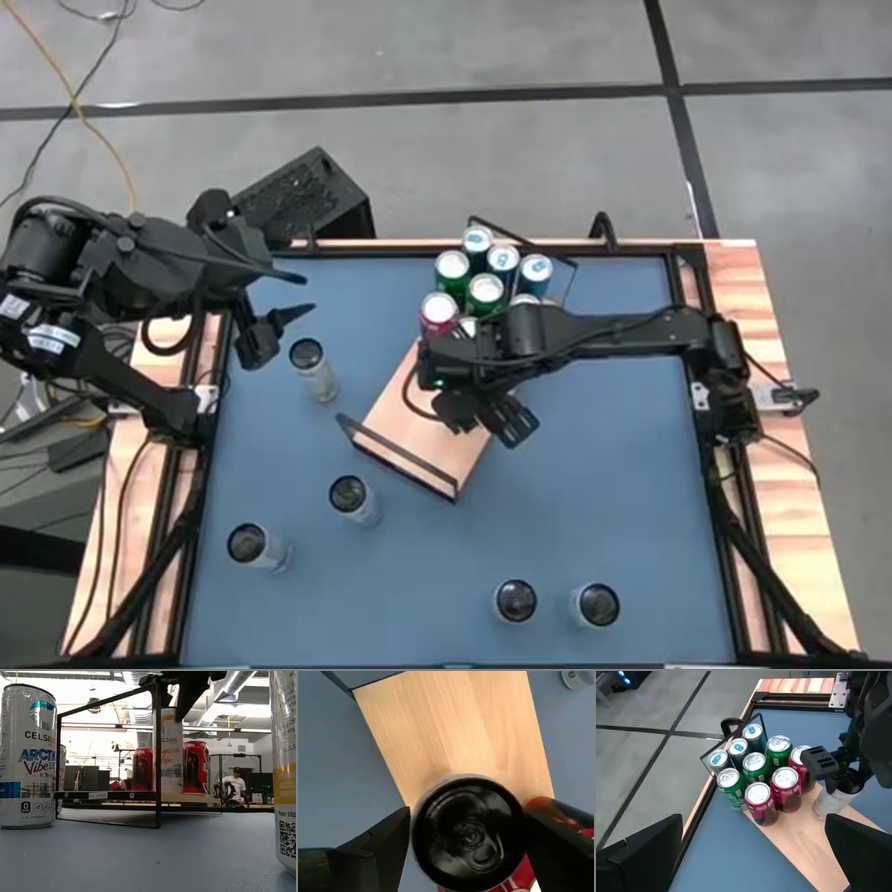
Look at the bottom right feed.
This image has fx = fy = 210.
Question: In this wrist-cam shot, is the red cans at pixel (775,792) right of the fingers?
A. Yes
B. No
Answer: A

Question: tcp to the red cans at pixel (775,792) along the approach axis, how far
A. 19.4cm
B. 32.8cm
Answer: B

